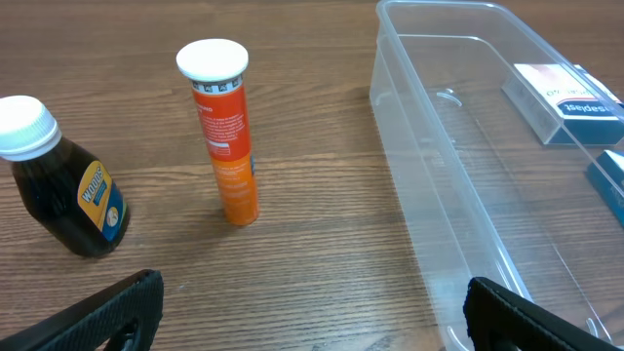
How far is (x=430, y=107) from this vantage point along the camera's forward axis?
19.6cm

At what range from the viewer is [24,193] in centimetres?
17.5

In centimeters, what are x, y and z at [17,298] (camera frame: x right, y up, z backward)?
(-19.4, -8.0, -20.5)

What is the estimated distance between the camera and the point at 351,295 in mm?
218

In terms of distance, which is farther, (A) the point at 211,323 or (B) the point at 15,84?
(B) the point at 15,84

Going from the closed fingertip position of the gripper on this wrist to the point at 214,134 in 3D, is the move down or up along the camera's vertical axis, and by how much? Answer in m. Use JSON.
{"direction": "up", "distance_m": 0.057}

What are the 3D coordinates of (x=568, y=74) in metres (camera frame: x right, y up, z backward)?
(0.203, 0.081, -0.248)

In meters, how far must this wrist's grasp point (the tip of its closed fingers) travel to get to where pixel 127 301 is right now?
0.048

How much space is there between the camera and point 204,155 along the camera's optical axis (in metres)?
0.297

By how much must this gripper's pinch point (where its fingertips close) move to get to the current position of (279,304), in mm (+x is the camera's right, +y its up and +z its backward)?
(-22, -52, -117)

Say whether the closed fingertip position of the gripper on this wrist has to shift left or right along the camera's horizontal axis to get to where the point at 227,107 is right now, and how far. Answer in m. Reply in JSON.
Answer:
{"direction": "left", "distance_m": 0.043}

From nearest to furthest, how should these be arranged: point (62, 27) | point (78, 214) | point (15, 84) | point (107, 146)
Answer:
point (78, 214), point (107, 146), point (15, 84), point (62, 27)

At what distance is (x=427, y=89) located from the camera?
37.8 centimetres

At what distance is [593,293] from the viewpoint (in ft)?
0.746

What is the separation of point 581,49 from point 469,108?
286 mm

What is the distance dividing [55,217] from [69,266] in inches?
2.27

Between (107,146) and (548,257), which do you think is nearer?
(548,257)

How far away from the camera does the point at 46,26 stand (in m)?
0.444

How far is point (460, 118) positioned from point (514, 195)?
0.357 feet

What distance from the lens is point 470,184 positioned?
0.162 meters

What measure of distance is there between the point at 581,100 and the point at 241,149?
258mm

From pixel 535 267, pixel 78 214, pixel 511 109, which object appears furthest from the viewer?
pixel 511 109

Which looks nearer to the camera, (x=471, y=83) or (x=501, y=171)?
(x=501, y=171)

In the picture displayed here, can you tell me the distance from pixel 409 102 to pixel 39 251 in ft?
0.959

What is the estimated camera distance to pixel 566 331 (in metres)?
0.063

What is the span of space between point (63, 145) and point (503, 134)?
14.86 inches

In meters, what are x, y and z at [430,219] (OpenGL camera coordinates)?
(0.080, -0.029, -0.215)
